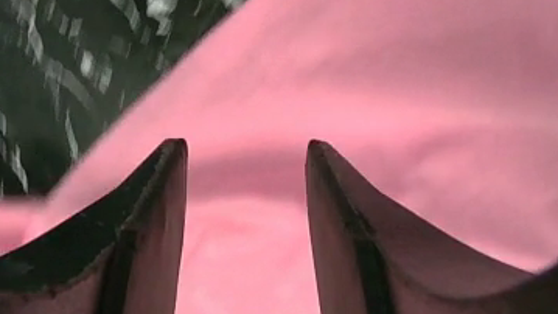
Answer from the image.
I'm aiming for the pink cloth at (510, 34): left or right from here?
Right

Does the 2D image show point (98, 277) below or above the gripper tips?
Below

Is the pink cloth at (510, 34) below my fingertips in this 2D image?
No

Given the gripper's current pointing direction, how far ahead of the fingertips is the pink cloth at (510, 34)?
About 7.3 centimetres

